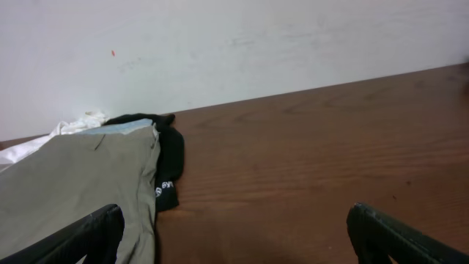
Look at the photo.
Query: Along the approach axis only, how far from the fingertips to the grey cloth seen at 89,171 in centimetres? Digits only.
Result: 23.2
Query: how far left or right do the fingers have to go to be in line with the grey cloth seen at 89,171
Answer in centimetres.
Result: left by 23.1
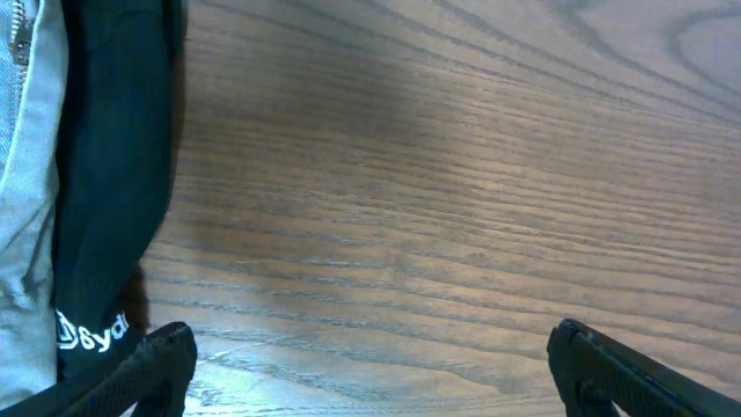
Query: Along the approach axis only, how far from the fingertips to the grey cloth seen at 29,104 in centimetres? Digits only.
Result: 6.9
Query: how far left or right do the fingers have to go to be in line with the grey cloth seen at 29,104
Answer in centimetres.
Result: left by 12.7
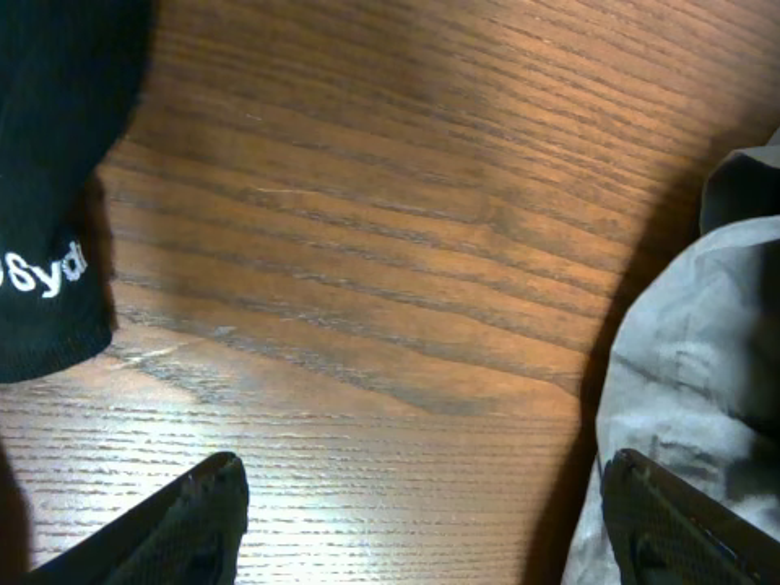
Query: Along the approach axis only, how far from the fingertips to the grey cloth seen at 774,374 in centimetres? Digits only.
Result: 10.5
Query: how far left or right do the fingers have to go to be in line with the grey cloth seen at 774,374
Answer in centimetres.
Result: right by 14.1
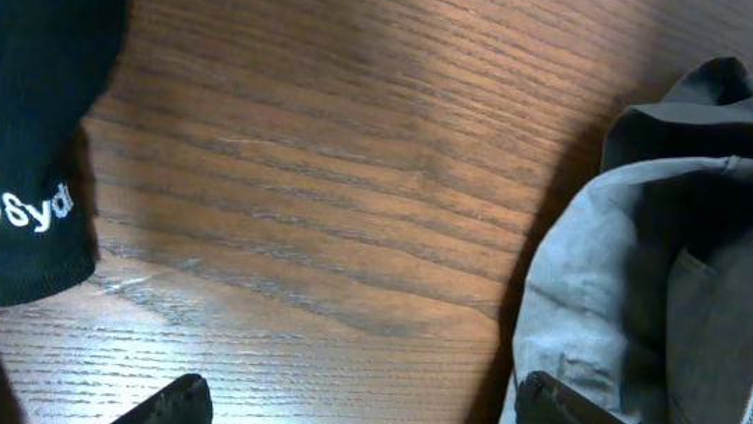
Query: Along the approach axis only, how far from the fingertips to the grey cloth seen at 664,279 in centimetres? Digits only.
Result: 11.2
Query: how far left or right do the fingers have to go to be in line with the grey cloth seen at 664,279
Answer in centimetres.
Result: right by 14.1
